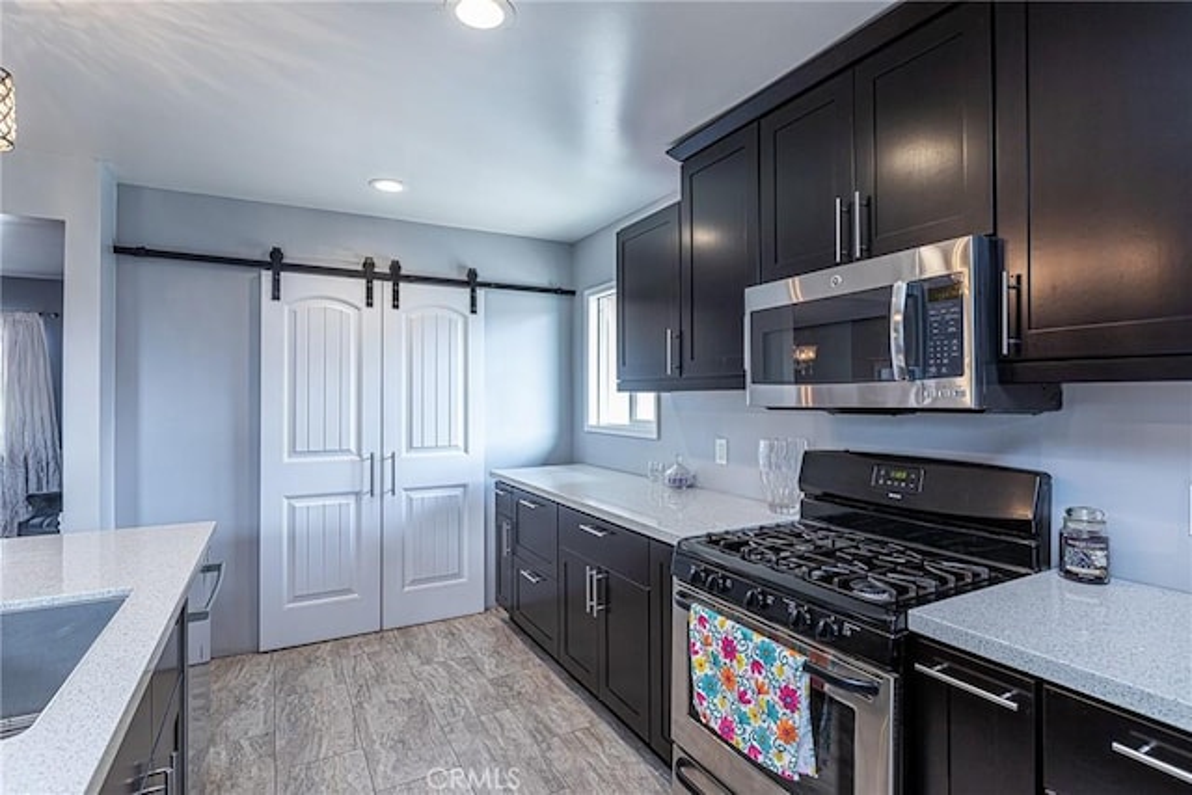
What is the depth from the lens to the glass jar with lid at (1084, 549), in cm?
150.0
